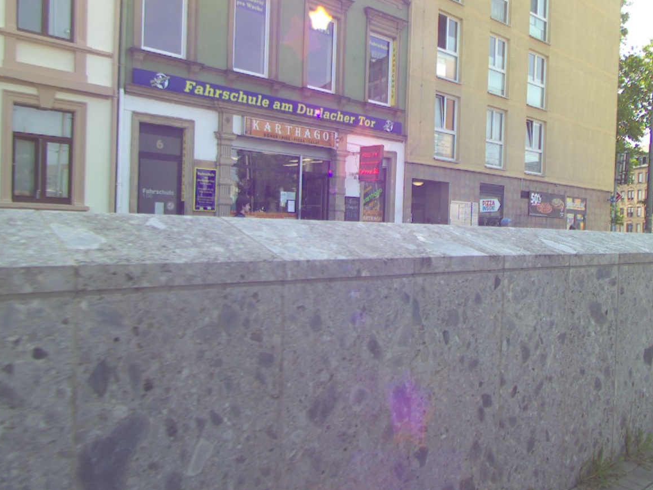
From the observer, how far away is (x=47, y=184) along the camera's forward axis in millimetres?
11904

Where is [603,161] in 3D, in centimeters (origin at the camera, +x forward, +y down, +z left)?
(2684, -390, -1348)

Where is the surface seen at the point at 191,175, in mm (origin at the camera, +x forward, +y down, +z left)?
(13574, -1619, 3247)

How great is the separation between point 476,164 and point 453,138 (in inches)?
55.3

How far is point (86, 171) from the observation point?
1210 cm

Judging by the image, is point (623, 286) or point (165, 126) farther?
point (165, 126)

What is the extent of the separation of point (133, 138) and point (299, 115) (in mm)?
4526

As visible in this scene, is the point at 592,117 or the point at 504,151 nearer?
the point at 504,151

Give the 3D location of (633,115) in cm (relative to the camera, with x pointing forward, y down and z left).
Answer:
(4130, -938, -2303)

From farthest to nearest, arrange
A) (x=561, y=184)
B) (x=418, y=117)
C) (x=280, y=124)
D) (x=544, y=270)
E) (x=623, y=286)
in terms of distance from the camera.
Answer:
(x=561, y=184) > (x=418, y=117) > (x=280, y=124) > (x=623, y=286) > (x=544, y=270)

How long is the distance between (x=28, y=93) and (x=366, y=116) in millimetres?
9109

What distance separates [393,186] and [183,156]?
282 inches

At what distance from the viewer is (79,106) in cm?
1191

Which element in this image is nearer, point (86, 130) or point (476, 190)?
point (86, 130)

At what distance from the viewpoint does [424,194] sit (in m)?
21.1

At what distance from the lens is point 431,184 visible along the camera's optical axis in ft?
68.1

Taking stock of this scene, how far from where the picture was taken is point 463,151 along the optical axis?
1988 centimetres

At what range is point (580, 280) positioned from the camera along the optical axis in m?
2.93

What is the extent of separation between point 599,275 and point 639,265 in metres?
0.52

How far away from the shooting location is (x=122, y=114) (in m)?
12.4

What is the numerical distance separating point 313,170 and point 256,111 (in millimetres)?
2603

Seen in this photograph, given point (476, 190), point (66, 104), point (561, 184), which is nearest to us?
point (66, 104)

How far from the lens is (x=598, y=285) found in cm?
306
